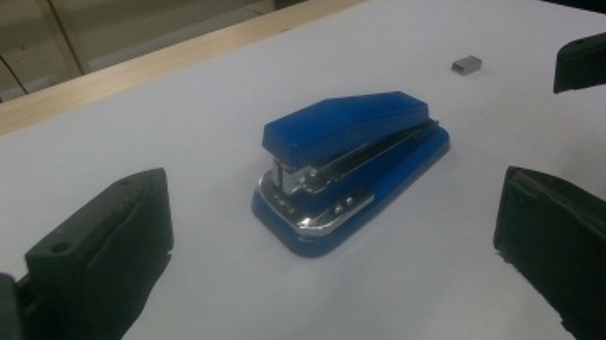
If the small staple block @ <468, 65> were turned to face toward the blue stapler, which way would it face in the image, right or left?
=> left
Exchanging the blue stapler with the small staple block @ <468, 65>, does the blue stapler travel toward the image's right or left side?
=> right
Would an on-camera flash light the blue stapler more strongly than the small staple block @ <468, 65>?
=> yes
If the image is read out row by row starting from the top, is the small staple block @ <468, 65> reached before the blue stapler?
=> yes
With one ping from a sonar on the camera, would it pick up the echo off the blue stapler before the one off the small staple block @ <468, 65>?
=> yes
